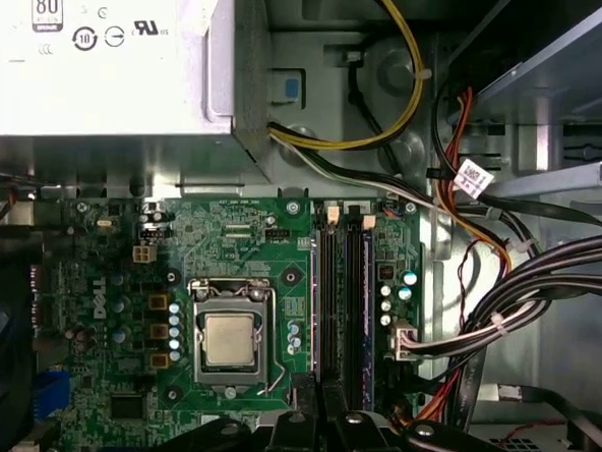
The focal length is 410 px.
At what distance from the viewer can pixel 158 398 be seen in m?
0.25

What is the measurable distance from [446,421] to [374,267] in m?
0.09

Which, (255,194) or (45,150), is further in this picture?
(255,194)

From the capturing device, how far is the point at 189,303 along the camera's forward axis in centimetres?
24.9

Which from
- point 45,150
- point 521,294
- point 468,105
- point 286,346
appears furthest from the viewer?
point 286,346

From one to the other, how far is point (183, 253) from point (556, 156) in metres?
0.24

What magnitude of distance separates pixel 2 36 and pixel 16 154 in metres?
0.04

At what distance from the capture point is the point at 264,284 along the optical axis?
0.816ft

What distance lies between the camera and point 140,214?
0.821ft

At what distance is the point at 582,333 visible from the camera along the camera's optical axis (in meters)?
0.27

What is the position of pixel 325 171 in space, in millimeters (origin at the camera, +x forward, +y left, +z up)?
(244, -15, 33)

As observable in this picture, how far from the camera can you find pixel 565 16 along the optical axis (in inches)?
5.65

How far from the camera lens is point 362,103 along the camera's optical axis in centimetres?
25.8

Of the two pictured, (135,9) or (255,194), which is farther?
(255,194)

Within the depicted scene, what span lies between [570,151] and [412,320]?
14.6 centimetres

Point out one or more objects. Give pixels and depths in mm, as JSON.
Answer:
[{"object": "dark strip", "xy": [325, 307], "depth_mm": 244}, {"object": "bluish stick", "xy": [365, 289], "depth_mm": 236}, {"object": "processor socket", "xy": [228, 339], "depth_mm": 245}]

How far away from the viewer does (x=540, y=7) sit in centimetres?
16.0

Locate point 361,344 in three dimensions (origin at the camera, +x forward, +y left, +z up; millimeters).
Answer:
(241, -36, -71)
